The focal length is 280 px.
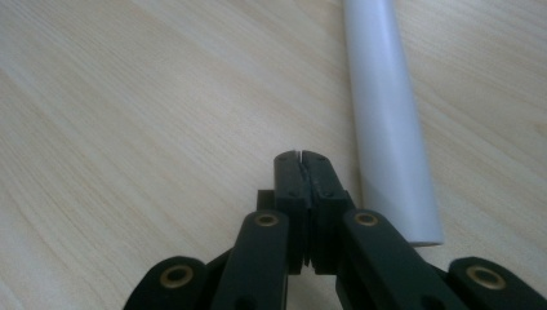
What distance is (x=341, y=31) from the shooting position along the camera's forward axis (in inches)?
6.11

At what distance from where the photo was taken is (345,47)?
0.15 meters

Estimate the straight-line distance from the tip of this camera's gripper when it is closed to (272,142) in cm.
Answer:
2.9

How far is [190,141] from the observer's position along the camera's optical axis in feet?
0.46

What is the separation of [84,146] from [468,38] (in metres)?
0.21

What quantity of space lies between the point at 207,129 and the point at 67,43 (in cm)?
10.7

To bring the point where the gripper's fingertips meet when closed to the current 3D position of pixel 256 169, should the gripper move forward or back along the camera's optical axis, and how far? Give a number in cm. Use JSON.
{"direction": "forward", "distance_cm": 1.9}

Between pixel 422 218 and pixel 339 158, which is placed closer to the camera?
pixel 422 218

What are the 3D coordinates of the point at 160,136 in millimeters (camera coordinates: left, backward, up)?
(56, -141, 10)

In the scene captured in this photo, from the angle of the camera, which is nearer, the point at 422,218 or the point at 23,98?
the point at 422,218

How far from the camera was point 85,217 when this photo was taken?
0.424 ft

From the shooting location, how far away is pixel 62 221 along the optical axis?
12.9cm

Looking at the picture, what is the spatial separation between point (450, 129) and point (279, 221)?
107 millimetres

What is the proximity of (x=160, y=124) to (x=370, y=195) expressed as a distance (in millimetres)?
106

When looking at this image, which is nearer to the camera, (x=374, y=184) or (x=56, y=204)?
(x=374, y=184)

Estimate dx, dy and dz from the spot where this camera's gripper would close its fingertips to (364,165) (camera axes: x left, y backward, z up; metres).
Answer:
(-0.031, -0.010, 0.004)

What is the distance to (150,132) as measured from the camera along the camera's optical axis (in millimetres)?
142

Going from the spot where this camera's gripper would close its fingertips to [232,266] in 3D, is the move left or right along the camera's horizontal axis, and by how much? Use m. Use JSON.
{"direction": "left", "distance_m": 0.017}

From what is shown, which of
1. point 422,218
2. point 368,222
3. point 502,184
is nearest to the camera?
point 368,222

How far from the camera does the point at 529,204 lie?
11.9 centimetres

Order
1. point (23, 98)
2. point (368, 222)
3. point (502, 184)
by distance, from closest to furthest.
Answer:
point (368, 222), point (502, 184), point (23, 98)

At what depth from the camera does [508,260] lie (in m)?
0.11

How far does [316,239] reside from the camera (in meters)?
0.08

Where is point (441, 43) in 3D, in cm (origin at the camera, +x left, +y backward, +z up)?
(-9.1, -14.9, 6.0)

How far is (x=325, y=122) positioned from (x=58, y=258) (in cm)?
13.7

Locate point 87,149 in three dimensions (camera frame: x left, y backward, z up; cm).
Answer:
(9.4, -14.1, 0.3)

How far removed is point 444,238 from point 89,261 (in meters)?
0.15
